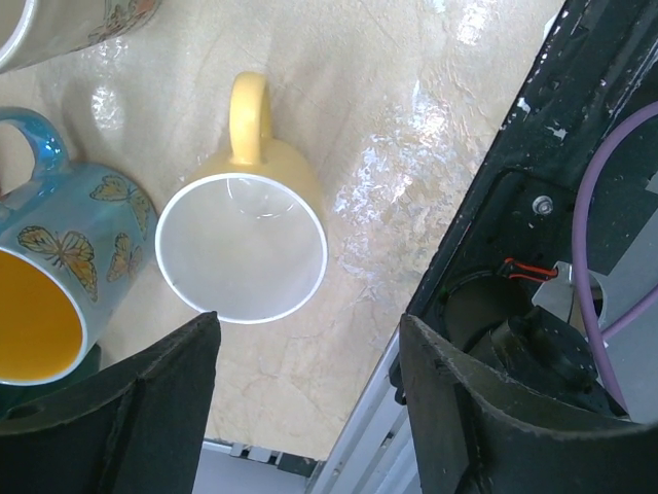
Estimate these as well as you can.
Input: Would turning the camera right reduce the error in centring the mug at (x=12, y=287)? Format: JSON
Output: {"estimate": "no"}
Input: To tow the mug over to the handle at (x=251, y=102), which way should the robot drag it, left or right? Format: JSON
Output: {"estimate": "right"}
